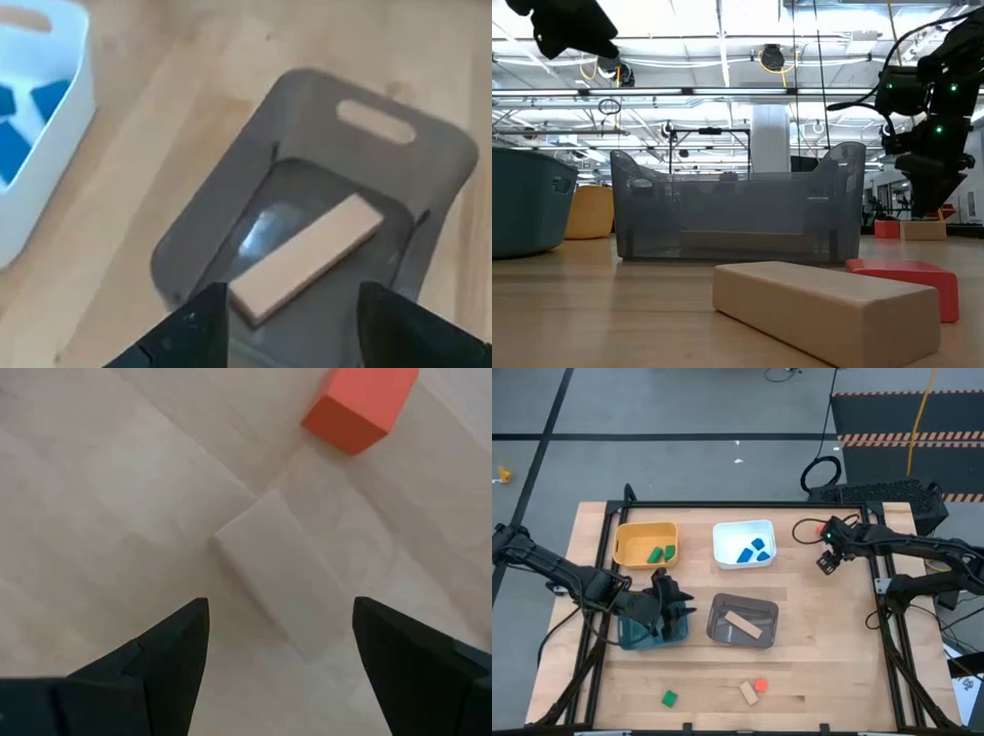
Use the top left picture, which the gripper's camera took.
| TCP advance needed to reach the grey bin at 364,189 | 27 cm |
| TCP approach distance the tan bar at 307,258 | 20 cm |
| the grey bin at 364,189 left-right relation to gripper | right |
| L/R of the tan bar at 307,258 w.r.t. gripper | right |
